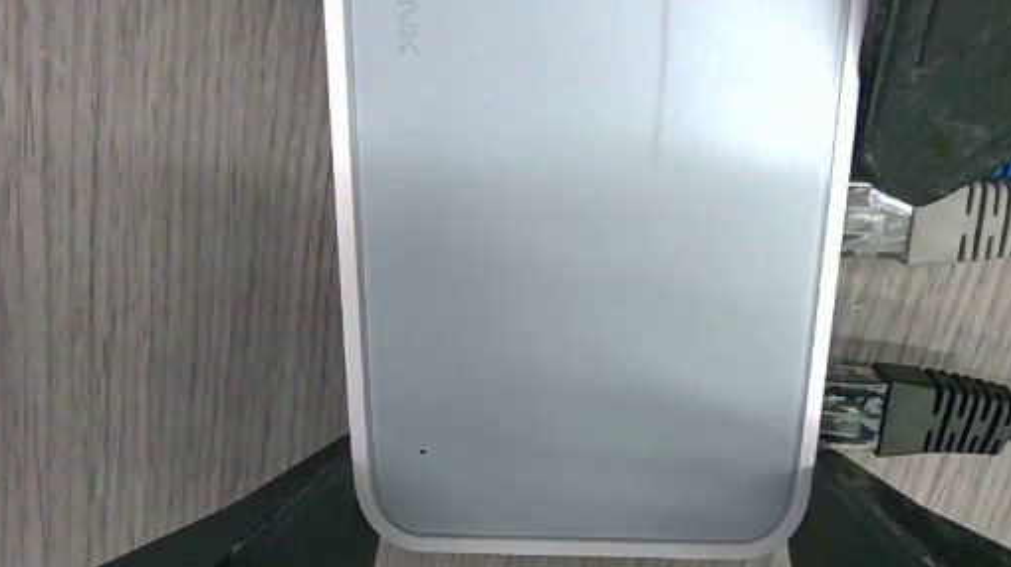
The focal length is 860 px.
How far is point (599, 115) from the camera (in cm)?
11.1
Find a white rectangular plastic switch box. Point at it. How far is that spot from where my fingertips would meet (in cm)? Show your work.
Where the fingertips would meet: pixel (576, 454), depth ≈ 14.9 cm
White rectangular plastic switch box: pixel (597, 24), depth ≈ 10.7 cm
Ahead = object depth - fingertip depth = 10.7 - 14.9 = -4.2 cm
Right of the fingertips ≈ 0.4 cm
Down from the fingertips ≈ -5.9 cm
Straight-line distance = sqrt(ahead^2 + right^2 + down^2) = sqrt((-4.2)^2 + 0.4^2 + (-5.9)^2) = 7.3 cm
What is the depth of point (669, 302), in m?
0.119
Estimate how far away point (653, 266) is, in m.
0.117
